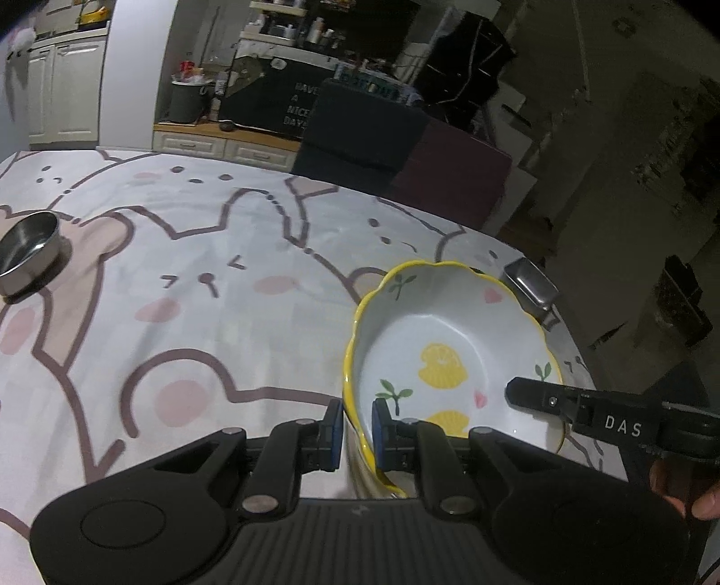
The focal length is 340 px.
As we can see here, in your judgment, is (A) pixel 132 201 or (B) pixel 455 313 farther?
(A) pixel 132 201

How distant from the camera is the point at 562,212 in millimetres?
2565

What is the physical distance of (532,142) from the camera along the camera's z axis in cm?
180.1

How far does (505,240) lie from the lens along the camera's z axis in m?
2.52

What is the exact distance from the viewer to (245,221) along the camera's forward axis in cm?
42.4

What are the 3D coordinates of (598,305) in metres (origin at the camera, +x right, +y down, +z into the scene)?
(1.868, -0.181, 2.139)

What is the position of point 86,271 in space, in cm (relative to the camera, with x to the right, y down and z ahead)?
(-30.4, -6.4, 28.0)

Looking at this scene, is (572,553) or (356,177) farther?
(356,177)

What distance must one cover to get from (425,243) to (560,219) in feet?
9.27

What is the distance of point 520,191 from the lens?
2.13m

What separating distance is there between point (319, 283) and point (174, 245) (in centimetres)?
18.8

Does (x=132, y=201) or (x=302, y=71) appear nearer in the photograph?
(x=132, y=201)

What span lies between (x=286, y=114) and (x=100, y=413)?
6.526 feet

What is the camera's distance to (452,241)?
600mm

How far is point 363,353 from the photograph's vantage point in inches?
6.92

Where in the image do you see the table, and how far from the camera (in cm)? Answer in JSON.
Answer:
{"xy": [203, 288], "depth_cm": 33.2}

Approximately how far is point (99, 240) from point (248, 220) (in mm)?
207

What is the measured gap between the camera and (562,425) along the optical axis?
0.17 metres
